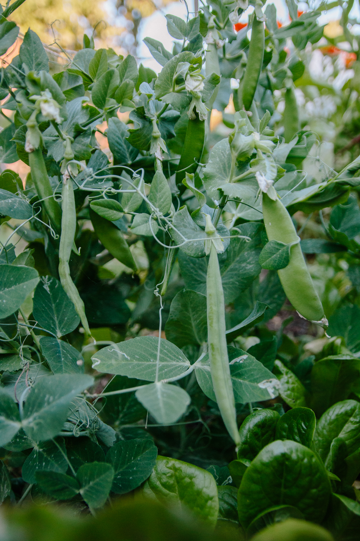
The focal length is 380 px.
Guess the length of the broad green leaf at pixel [142, 359]. -> Approximately 4.5 centimeters.
length the hanging pea pod at pixel [218, 334] please -> Approximately 9.8 centimeters.
